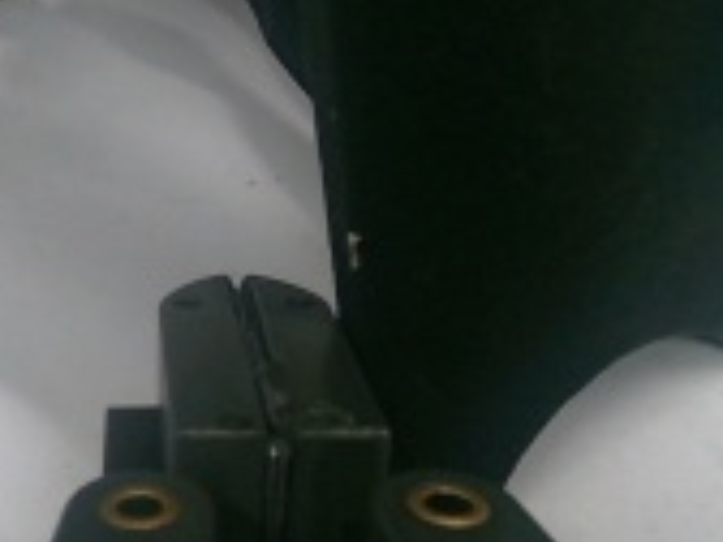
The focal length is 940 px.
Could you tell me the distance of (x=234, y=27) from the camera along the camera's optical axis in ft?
0.518

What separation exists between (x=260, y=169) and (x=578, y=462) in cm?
6.0

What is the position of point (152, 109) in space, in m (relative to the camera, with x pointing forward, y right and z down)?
(0.147, -0.033, -0.026)

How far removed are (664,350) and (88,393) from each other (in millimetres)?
74

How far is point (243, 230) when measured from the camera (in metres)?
0.136

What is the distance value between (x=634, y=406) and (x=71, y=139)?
3.49 inches

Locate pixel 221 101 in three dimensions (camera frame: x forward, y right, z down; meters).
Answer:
(0.149, -0.023, -0.027)

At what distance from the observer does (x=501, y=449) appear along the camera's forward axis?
0.327 feet

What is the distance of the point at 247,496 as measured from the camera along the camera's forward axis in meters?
0.071

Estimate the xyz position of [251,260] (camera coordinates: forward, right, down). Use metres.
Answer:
(0.133, -0.016, -0.002)

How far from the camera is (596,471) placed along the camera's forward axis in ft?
0.389

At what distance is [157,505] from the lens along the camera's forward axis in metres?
0.066

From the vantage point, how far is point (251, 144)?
0.144 metres

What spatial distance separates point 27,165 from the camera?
139mm

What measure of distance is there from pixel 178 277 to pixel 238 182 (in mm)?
19

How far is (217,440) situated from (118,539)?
1.2cm

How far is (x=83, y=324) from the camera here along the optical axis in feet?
0.409

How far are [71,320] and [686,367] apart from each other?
0.262ft
